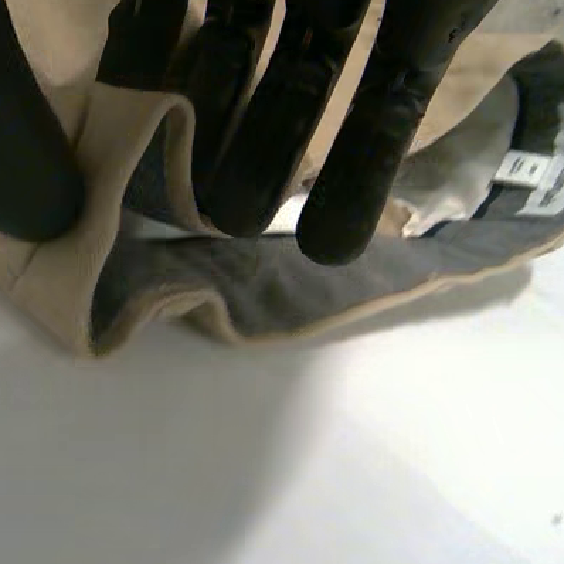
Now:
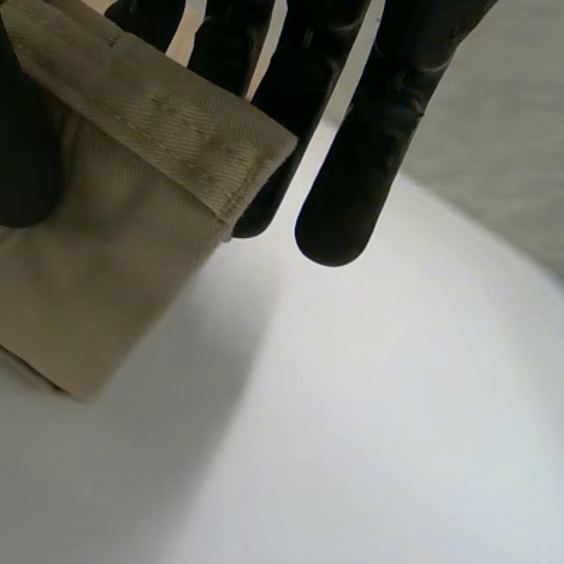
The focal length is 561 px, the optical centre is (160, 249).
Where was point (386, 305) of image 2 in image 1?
out of view
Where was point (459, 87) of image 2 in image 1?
out of view
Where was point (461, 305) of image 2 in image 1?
out of view
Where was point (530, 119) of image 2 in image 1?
out of view
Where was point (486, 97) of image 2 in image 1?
out of view
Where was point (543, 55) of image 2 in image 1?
out of view
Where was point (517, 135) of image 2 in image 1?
out of view
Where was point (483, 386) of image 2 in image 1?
out of view
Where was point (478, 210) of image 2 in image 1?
out of view
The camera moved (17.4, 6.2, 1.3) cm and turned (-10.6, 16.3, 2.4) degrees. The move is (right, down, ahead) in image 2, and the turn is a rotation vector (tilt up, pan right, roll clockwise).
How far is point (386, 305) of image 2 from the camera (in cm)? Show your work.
Match in image 1: out of view, so can't triangulate
Depth by eye: about 38.0 cm
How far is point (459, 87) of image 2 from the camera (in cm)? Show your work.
Match in image 1: out of view, so can't triangulate
Depth by eye: about 53.9 cm
